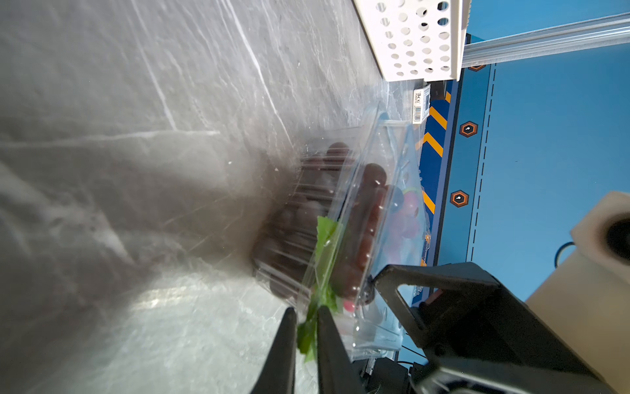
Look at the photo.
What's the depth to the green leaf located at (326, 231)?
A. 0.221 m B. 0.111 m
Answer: B. 0.111 m
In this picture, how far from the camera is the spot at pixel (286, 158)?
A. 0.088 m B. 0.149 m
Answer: B. 0.149 m
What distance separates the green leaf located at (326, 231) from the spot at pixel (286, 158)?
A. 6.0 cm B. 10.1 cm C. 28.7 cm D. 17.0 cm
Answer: A. 6.0 cm
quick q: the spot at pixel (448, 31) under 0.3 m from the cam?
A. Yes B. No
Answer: A. Yes
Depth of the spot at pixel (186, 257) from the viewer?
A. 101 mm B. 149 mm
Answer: A. 101 mm
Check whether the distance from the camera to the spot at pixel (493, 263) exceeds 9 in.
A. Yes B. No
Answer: A. Yes
